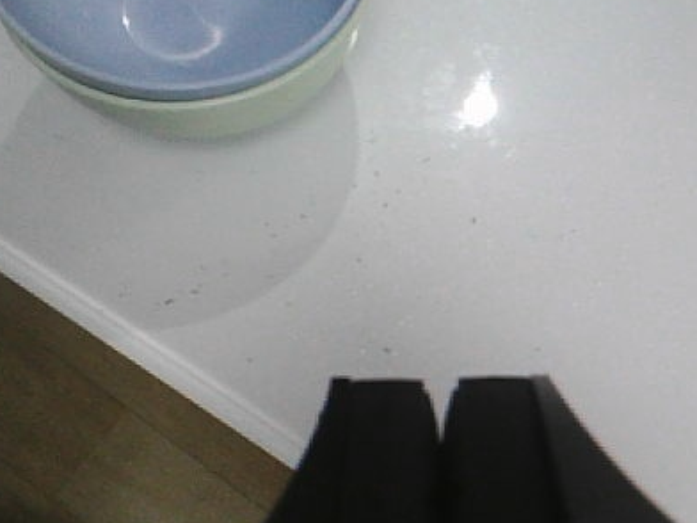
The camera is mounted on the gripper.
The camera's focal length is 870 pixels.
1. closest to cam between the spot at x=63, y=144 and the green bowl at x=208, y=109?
Closer: the green bowl at x=208, y=109
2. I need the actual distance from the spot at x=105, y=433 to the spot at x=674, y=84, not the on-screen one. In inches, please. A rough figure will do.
Looks like 38 inches.
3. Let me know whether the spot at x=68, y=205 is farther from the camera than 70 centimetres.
No
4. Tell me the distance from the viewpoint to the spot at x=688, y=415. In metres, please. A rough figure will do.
Roughly 0.30 metres from the viewpoint.
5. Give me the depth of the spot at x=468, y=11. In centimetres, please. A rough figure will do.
I'd estimate 38 centimetres.
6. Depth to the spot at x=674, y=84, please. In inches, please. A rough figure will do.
It's about 14 inches away.
